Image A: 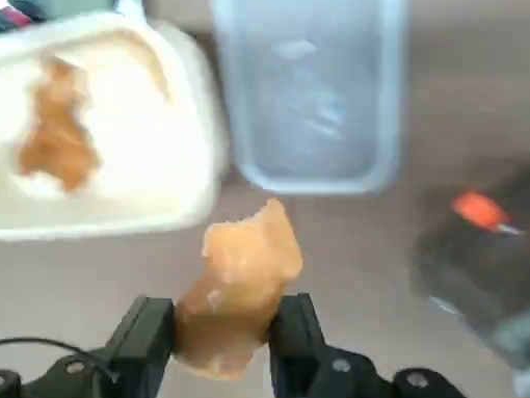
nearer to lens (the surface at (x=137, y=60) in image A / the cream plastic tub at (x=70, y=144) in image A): surface at (x=137, y=60) in image A
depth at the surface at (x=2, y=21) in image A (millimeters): 278
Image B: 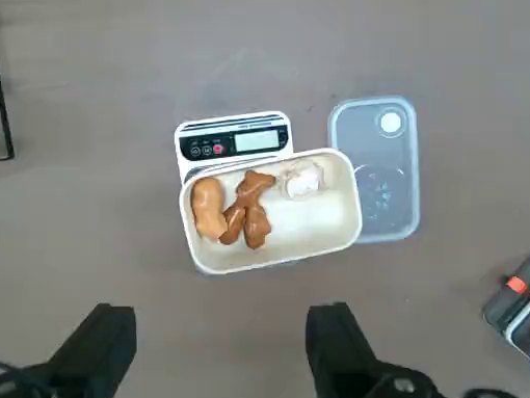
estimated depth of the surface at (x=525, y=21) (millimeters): 514
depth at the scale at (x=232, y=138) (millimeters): 512
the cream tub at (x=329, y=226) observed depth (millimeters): 505
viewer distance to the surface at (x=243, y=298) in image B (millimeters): 572
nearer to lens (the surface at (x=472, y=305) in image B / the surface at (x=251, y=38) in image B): surface at (x=251, y=38) in image B
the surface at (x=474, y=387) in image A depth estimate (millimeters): 374
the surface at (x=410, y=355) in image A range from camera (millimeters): 373
